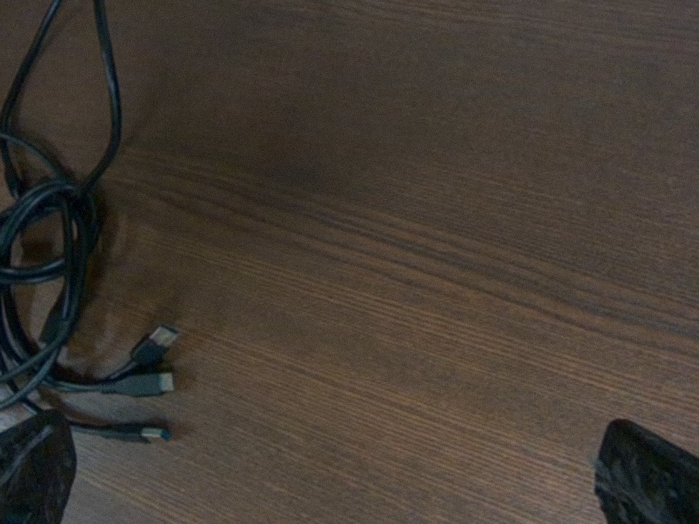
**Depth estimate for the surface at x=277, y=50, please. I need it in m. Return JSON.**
{"result_m": 0.377}

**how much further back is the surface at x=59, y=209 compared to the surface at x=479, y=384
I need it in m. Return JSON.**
{"result_m": 0.070}

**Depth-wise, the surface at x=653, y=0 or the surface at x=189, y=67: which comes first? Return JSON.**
{"result": "surface at x=653, y=0"}

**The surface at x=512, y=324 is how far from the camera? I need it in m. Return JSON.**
{"result_m": 0.300}

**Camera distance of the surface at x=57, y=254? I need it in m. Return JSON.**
{"result_m": 0.367}

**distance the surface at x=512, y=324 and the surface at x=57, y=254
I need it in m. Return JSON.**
{"result_m": 0.300}

